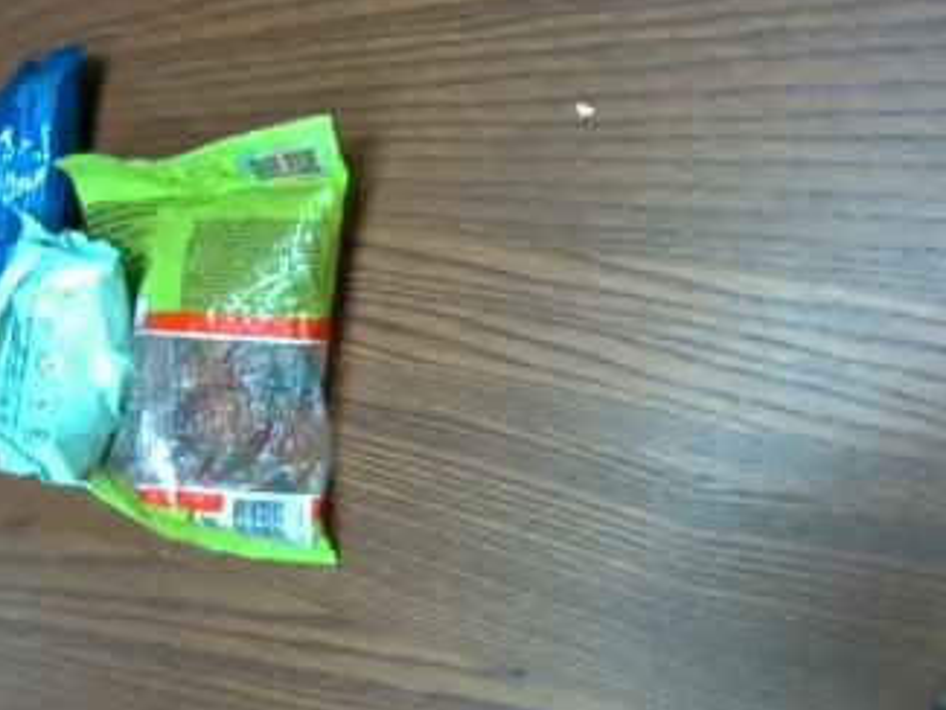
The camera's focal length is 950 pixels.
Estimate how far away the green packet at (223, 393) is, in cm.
39.9
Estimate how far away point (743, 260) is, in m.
0.335
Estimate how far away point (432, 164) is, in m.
0.384
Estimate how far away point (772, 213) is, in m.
0.331
